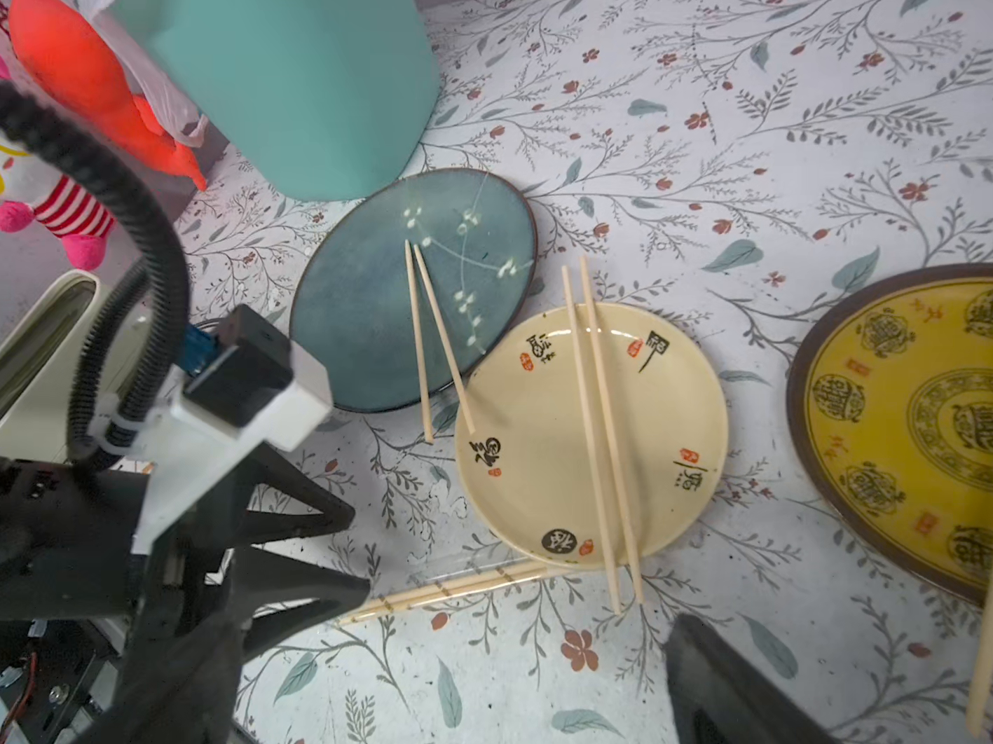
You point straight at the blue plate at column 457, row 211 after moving 0 inches left and 1 inch up.
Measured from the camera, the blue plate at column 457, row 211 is 16 inches away.
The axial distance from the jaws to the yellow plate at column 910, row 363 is 6 inches.
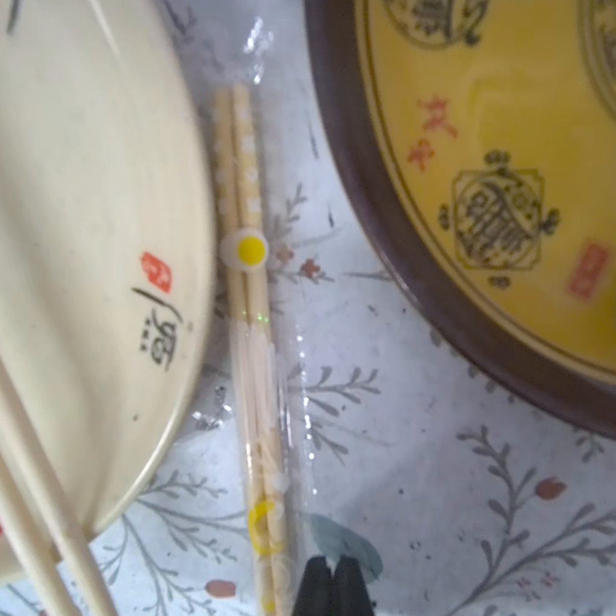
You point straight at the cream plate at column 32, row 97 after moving 3 inches left and 4 inches up.
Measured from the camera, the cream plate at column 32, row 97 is 3 inches away.
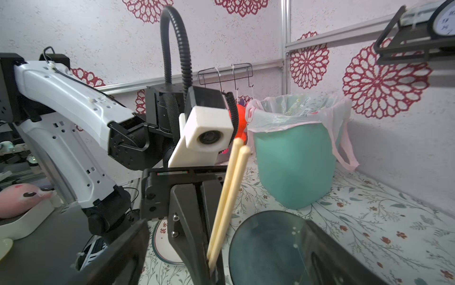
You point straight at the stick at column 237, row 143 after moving 0 inches right and 2 inches up.
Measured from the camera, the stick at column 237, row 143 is 3 inches away.
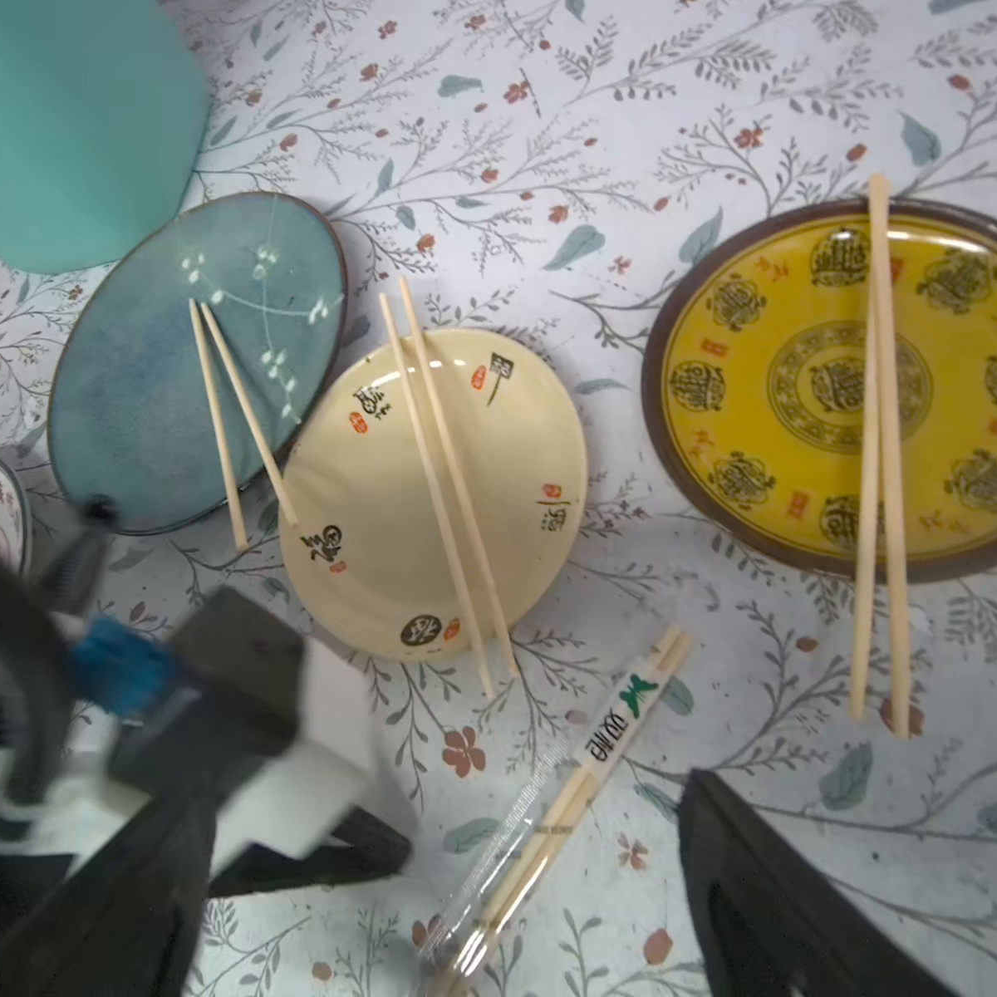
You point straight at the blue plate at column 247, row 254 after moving 5 inches left and 2 inches up.
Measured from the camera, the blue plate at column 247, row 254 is 14 inches away.
